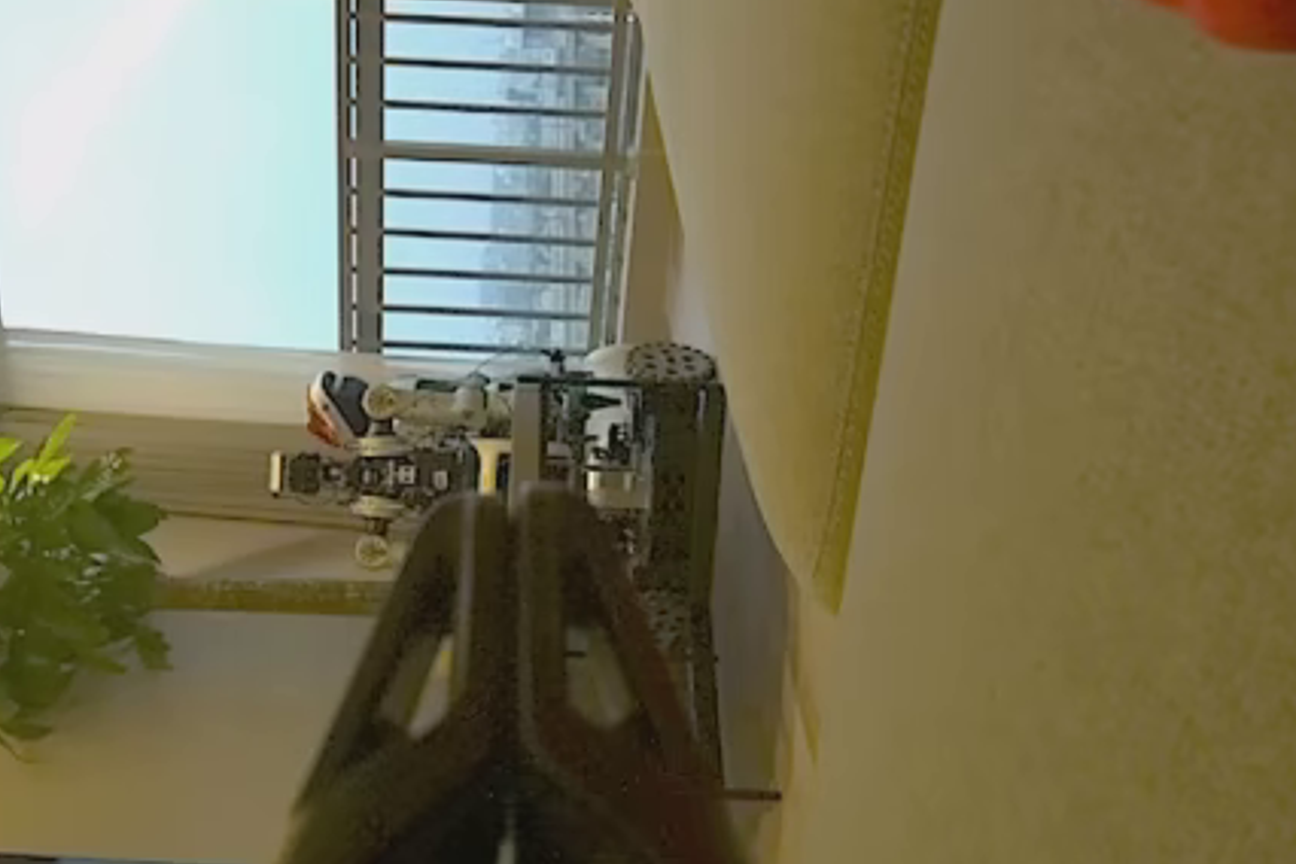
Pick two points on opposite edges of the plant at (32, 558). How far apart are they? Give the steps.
Real span ≈ 72.0 cm
Edge pixels: (26, 454), (43, 733)
Apparent span = √((43 − 26)² + (733 − 454)²) = 280 px
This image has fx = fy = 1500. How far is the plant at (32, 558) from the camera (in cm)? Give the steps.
Distance from the camera = focal length × real span / apparent span = 1500 × 72.0 / 280 = 385.7 cm
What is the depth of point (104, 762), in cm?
367.6
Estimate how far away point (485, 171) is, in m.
4.39
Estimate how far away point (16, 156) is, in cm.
442.9
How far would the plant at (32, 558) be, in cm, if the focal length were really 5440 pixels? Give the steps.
Distance from the camera = focal length × real span / apparent span = 5440 × 72.0 / 280 = 1398.9 cm
